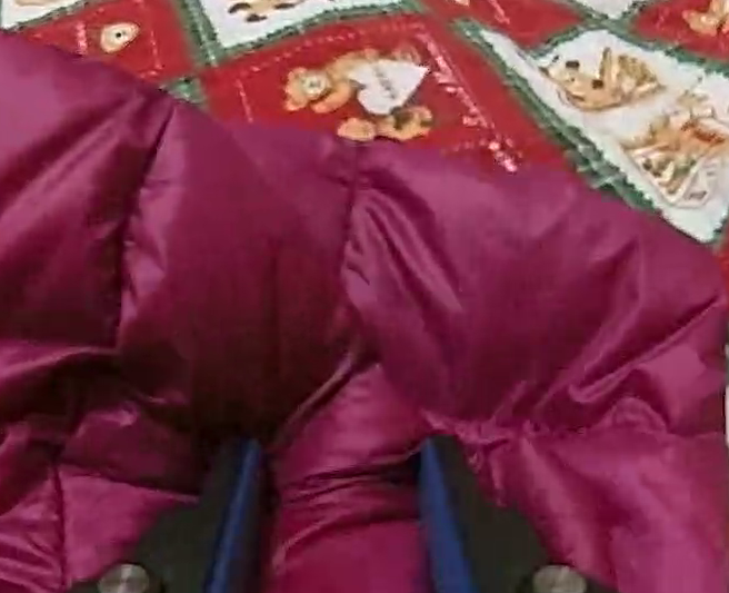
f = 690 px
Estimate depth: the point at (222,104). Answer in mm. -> The point at (222,104) sits about 214 mm away.
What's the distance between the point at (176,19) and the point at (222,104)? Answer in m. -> The distance is about 0.072 m.
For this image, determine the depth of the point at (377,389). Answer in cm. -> It's about 11.7 cm away.
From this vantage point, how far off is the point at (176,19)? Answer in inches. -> Roughly 10.1 in from the viewpoint.
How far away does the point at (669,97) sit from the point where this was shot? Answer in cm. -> Estimated at 20.5 cm.
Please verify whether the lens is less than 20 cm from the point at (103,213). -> Yes
